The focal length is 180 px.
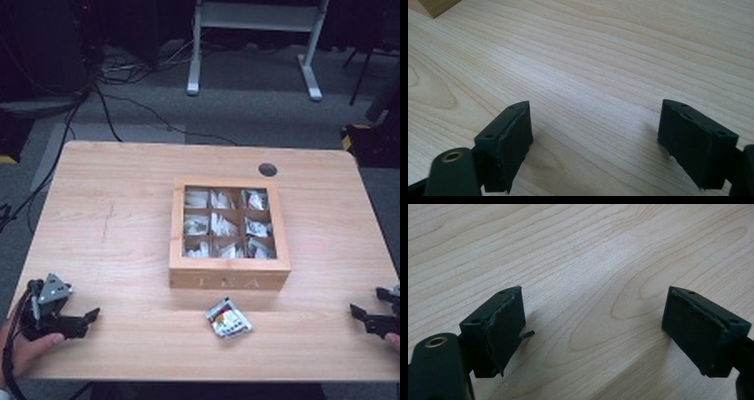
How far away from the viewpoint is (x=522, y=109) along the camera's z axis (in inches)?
3.10

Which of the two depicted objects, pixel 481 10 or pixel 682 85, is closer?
pixel 682 85

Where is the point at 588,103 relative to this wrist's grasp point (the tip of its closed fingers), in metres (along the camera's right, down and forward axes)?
(-0.004, -0.003, 0.002)

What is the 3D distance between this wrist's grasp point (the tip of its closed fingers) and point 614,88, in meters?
0.021

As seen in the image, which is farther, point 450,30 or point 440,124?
point 450,30

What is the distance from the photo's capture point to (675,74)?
0.412 feet

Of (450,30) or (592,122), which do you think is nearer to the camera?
(592,122)

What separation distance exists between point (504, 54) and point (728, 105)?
0.527 ft

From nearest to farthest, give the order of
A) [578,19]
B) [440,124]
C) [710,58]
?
[440,124], [710,58], [578,19]

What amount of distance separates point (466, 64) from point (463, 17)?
0.187ft

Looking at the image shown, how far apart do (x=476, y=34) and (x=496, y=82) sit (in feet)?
0.182

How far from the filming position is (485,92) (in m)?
0.118

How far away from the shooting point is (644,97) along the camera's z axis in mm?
116

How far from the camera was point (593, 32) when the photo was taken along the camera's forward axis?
5.77 inches

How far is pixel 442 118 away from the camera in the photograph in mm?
109

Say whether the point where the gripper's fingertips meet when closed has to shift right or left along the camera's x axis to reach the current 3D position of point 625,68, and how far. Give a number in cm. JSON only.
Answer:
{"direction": "right", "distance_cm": 2.4}

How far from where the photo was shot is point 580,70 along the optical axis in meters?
0.127

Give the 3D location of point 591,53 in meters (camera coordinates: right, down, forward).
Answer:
(0.008, -0.034, 0.135)

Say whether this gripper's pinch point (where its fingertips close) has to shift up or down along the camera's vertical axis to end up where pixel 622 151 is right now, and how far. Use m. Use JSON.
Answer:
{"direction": "down", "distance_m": 0.024}

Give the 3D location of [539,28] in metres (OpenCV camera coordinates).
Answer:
(-0.034, -0.059, 0.149)

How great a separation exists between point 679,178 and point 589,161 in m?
0.048

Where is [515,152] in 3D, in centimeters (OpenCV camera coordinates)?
(-2.6, 2.2, 7.0)

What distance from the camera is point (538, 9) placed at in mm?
162

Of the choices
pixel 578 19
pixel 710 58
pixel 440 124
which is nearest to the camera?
pixel 440 124

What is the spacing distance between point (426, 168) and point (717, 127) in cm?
13.8

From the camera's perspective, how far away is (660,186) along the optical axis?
3.58 inches
